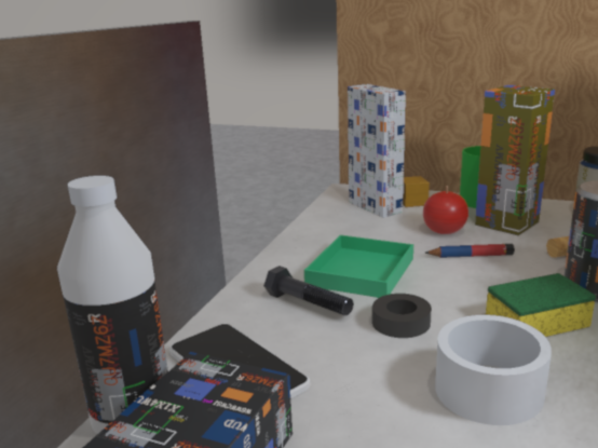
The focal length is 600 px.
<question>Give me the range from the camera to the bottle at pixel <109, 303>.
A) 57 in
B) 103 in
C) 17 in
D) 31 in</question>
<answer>C</answer>
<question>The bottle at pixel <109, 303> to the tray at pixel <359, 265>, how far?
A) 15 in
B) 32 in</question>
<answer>A</answer>
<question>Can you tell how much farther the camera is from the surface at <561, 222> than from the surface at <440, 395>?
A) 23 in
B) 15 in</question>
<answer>B</answer>
